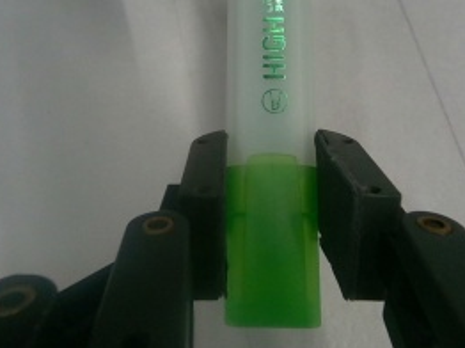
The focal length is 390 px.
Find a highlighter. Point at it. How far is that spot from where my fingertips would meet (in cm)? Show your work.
Where the fingertips would meet: pixel (267, 164), depth: about 11.2 cm
Highlighter: pixel (270, 197), depth: about 8.4 cm
Ahead = object depth - fingertip depth = 8.4 - 11.2 = -2.8 cm
Right of the fingertips: about -0.2 cm
Down from the fingertips: about 0.6 cm
Distance = sqrt(ahead^2 + right^2 + down^2) = sqrt((-2.8)^2 + (-0.2)^2 + 0.6^2) = 2.9 cm
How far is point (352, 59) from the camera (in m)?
0.152
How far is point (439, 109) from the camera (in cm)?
14.7
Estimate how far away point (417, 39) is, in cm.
15.4
